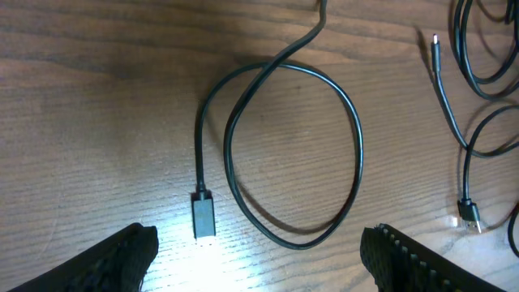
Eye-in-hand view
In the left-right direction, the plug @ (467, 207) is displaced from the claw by 21.4 cm right.
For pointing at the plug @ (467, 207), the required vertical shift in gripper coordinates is down.
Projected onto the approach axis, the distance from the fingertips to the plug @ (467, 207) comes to 14.5 cm.
